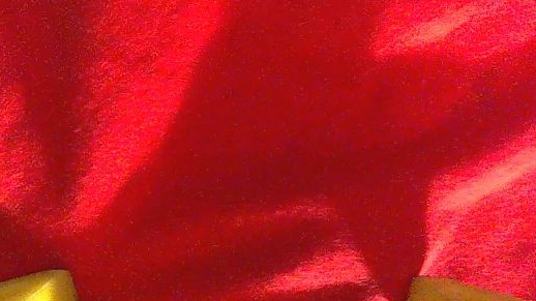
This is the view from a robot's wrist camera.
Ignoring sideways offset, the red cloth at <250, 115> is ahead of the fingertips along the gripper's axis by 2.0 centimetres.
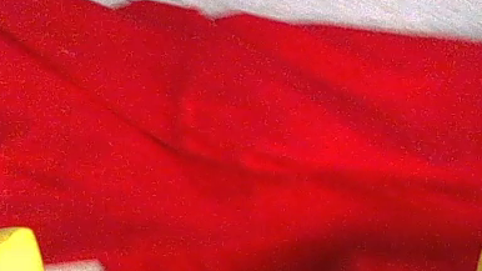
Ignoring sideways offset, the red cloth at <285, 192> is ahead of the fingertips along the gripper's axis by 11.5 centimetres.
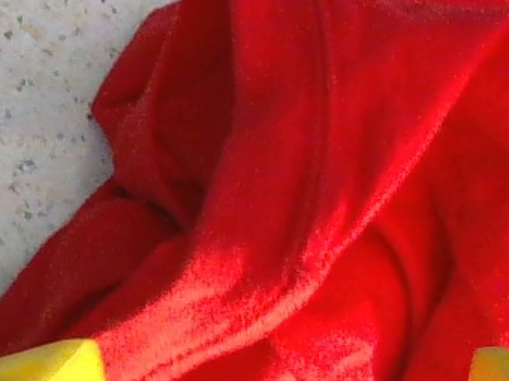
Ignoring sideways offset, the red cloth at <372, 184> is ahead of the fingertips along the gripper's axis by 3.7 centimetres.
